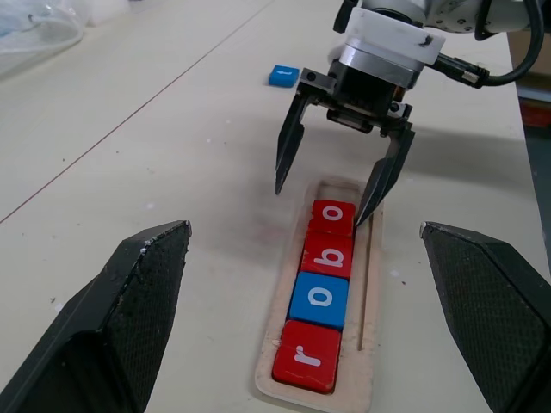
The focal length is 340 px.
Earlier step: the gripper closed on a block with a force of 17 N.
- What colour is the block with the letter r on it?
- Red
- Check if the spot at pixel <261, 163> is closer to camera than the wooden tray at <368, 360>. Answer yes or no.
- no
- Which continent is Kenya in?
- Africa
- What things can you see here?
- Lettered red and blue blocks, a wooden tray, a robot gripper, black gripper fingers, a clear plastic bag and a white table
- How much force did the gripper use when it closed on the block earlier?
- 17 N
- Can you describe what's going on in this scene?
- A robot gripper hangs over a wooden tray on a white tabletop, with red and blue lettered blocks lined up in the tray. Another blue block sits on the table away from the tray, and clear plastic lies near the top left corner. Two dark gripper fingers frame the view in the foreground.
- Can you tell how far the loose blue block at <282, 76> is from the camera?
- about 0.384 m
